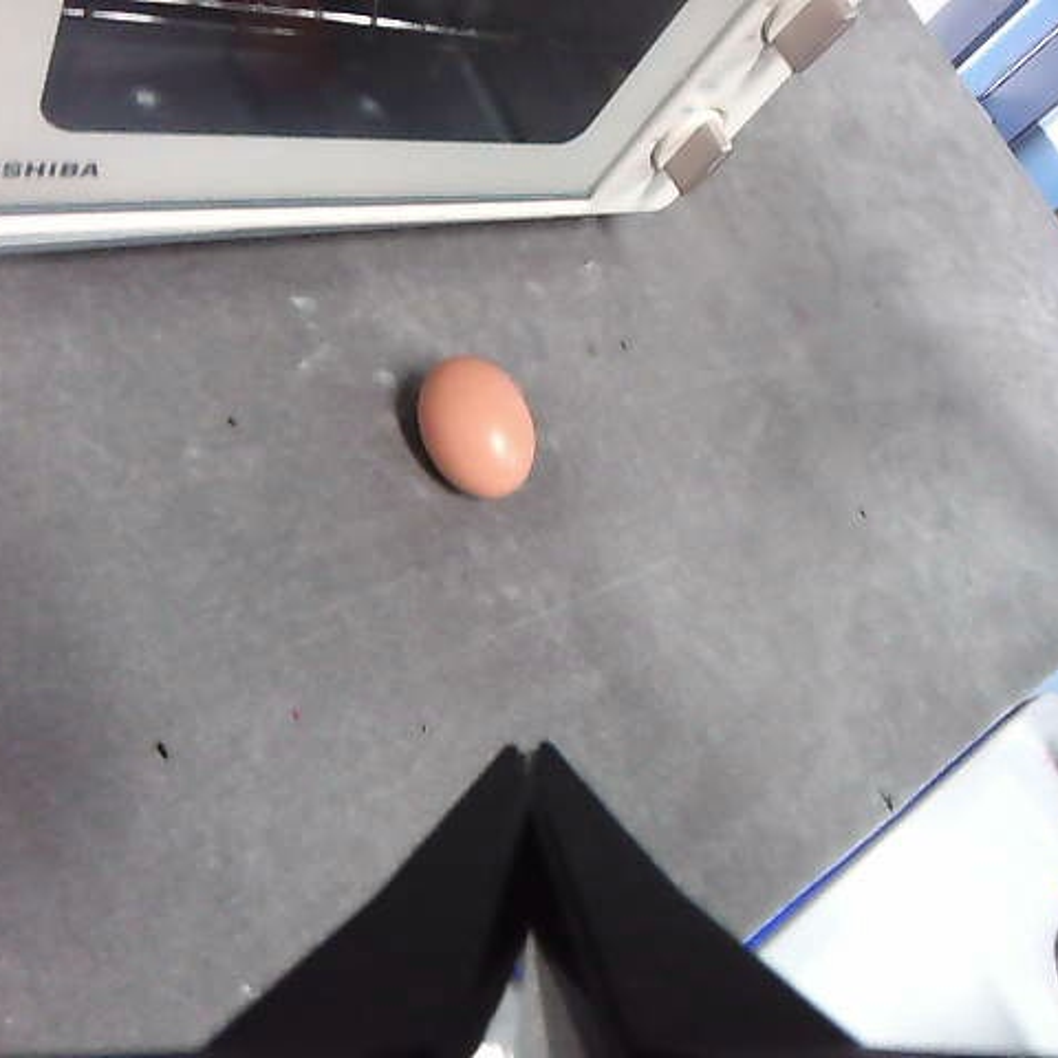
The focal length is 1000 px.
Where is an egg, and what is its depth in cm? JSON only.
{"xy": [472, 408], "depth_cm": 38.5}
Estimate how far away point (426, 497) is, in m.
0.399
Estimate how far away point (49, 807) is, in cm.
28.0
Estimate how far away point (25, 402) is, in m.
0.328
